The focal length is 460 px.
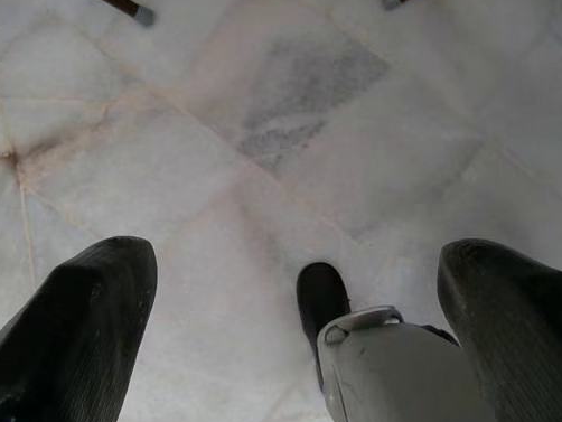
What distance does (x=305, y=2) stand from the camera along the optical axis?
0.715 meters

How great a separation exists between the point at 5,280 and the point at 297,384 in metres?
0.467

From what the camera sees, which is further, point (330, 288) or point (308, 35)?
point (308, 35)

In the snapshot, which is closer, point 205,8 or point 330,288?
point 330,288

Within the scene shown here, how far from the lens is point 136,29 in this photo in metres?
0.710

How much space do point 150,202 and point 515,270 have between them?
64.5 cm

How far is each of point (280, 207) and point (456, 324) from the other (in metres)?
0.585

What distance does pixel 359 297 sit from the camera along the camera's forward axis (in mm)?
664

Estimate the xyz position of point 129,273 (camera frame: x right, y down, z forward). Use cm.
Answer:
(-2.8, 1.2, 8.2)

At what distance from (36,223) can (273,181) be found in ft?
1.207

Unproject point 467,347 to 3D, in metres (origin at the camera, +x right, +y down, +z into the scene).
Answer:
(0.037, 0.027, 0.090)

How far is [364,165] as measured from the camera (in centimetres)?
68.6

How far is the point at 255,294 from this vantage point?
0.663 metres

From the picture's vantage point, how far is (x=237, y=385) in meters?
0.647

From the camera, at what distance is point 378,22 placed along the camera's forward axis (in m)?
0.712

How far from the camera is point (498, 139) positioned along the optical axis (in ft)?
2.276

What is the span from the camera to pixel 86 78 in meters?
0.702

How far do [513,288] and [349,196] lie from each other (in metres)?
0.609

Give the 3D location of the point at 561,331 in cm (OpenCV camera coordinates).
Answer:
(4.1, 1.8, 6.6)

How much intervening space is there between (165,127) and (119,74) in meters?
0.113
